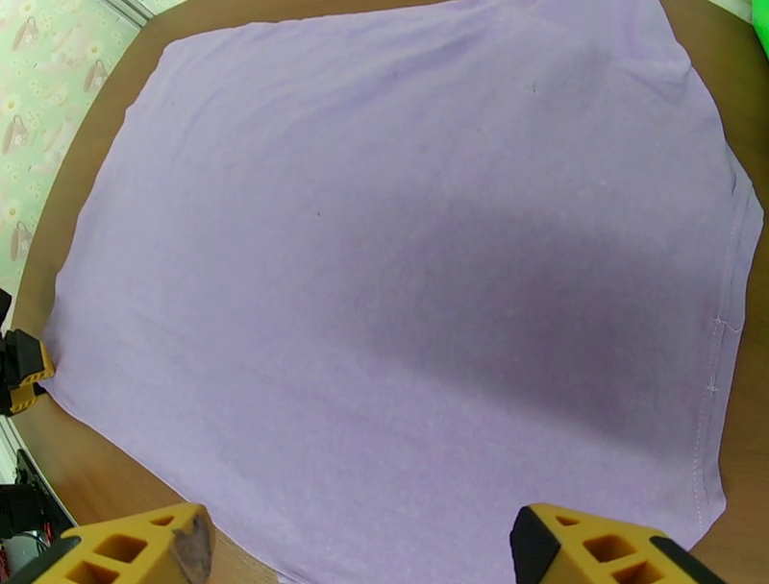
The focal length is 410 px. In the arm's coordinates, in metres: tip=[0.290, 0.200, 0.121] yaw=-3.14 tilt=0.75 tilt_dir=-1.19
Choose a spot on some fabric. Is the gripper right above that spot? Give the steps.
Fabric: pixel (404, 275)
Where the gripper would land: (453, 459)
Error right in the picture ≈ -0.023 m
Error up in the picture ≈ 0.096 m
Picture right, in the arm's axes = (cos(yaw), sin(yaw)) = (cos(-3.14), sin(-3.14)) = (-1.000, -0.002)
Picture up, in the arm's axes = (-sin(yaw), cos(yaw)) = (0.002, -1.000)
Move = error right × picture right + error up × picture up = -0.023 × (-1.000, -0.002) + 0.096 × (0.002, -1.000) = (0.023, -0.096) m
Goal = tip + move = (0.290, 0.200) + (0.023, -0.096) = (0.313, 0.104) m
Length of the move = √(0.023² + (-0.096)²) = 0.099 m
Lined up (within 0.02 m)? 0.099 ≥ 0.02, so no
